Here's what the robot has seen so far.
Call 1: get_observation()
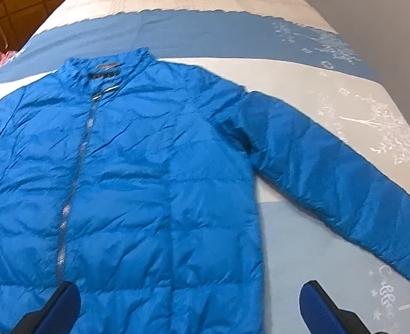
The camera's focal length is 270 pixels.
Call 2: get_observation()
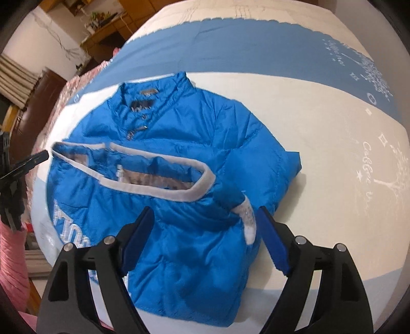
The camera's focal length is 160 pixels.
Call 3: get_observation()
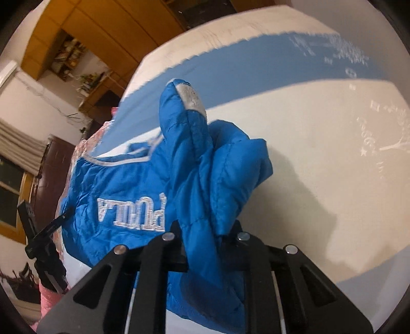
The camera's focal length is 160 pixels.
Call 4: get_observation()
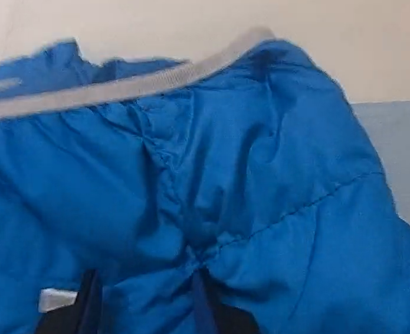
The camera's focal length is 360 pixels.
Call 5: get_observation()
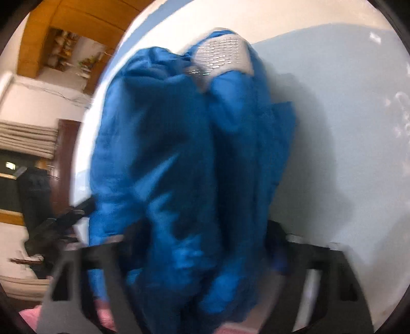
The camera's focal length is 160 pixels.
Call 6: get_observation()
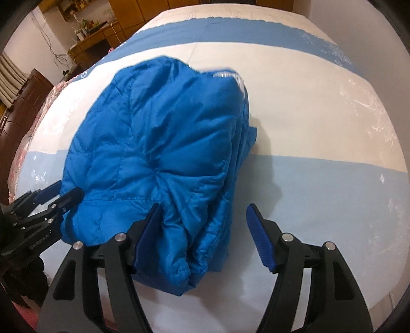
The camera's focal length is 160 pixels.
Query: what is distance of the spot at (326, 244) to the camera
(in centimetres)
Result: about 6.3 centimetres
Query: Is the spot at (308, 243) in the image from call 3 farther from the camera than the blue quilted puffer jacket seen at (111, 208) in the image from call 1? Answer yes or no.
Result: no
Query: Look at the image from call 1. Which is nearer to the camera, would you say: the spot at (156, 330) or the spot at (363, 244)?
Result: the spot at (156, 330)
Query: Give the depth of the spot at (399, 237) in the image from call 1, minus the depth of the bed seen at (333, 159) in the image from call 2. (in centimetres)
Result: 13.6 centimetres
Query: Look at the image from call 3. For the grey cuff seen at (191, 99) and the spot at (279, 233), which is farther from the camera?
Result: the spot at (279, 233)
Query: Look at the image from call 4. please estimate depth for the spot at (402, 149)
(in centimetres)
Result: about 17.8 centimetres
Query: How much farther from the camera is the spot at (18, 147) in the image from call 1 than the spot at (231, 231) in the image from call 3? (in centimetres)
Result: 27.2 centimetres
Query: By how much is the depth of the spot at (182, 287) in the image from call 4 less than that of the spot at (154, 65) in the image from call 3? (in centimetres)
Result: 47.5 centimetres
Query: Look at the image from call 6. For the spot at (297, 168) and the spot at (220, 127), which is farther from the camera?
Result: the spot at (297, 168)
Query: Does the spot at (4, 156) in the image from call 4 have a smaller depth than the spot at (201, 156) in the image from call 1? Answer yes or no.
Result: yes
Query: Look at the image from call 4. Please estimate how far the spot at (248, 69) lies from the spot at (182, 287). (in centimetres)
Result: about 8.8 centimetres
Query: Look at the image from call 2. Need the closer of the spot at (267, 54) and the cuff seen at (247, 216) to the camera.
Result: the cuff seen at (247, 216)
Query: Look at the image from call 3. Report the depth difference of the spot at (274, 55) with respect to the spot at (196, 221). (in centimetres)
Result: about 21.4 centimetres
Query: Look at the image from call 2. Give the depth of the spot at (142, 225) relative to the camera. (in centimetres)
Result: about 8.8 centimetres
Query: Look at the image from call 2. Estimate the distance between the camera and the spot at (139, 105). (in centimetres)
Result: about 25.8 centimetres
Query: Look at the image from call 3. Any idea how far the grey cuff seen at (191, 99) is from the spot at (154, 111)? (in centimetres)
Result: about 35.0 centimetres
